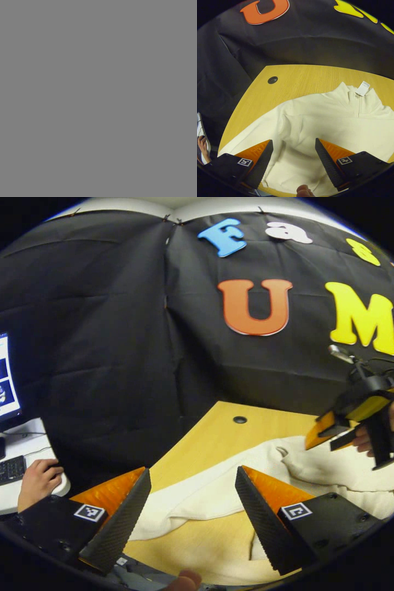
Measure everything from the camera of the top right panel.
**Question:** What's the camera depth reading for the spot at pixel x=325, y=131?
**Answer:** 8.6 in

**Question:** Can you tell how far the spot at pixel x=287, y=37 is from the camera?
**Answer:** 12.1 in

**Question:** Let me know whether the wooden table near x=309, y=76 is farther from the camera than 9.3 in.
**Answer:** Yes

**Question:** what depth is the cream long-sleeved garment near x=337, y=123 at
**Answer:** 8.8 in

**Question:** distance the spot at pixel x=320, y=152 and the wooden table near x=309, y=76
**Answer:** 13.4 in

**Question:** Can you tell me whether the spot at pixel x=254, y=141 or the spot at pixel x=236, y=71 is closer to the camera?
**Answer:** The spot at pixel x=254, y=141

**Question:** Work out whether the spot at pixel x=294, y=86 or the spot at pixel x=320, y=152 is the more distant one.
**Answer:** The spot at pixel x=294, y=86

